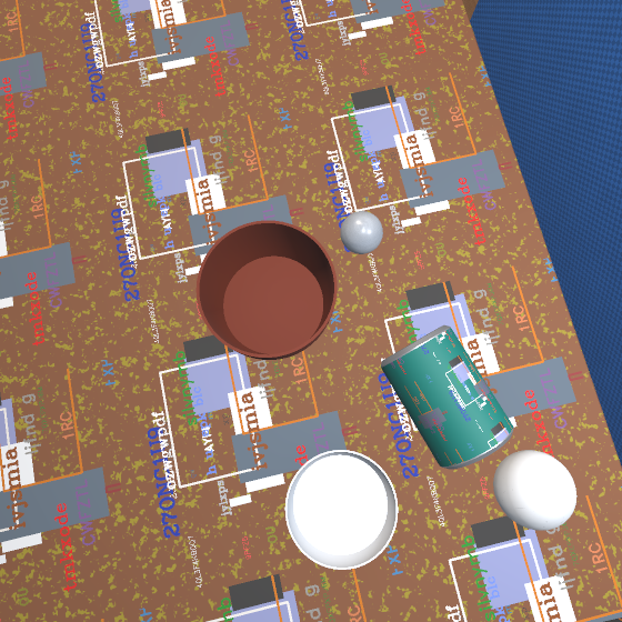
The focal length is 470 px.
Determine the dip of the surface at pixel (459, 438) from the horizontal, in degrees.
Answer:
27
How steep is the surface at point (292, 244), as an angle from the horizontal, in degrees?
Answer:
84
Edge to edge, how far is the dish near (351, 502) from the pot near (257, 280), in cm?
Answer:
9.4
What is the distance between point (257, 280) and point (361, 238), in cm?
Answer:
11.4
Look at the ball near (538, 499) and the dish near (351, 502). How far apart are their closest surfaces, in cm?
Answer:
8.7
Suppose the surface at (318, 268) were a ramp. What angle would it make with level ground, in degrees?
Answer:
82
